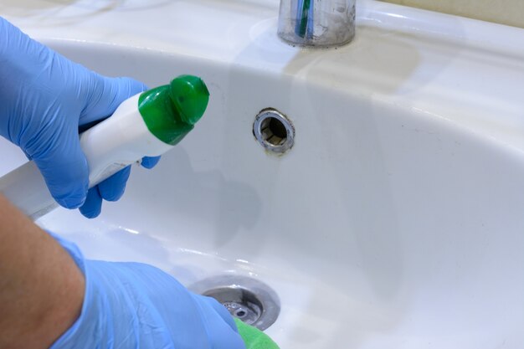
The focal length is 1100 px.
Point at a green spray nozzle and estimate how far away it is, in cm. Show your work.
Position in the image: (174, 107)
Opposite edges: (147, 128), (204, 84)
Apparent size = sqrt((204 - 147)^2 + (128 - 84)^2) = 72 px
Actual size: about 4.0 cm
Depth = focal length * actual size / apparent size = 1100 * 4.0 / 72 = 61.1 cm
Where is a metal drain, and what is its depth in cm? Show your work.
Position in the image: (243, 298)
Opposite edges: (198, 281), (278, 314)
Apparent size = sqrt((278 - 198)^2 + (314 - 281)^2) = 87 px
Actual size: about 6.4 cm
Depth = focal length * actual size / apparent size = 1100 * 6.4 / 87 = 80.9 cm
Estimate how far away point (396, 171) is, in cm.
75.4
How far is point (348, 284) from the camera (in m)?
0.808
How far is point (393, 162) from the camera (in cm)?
75.2
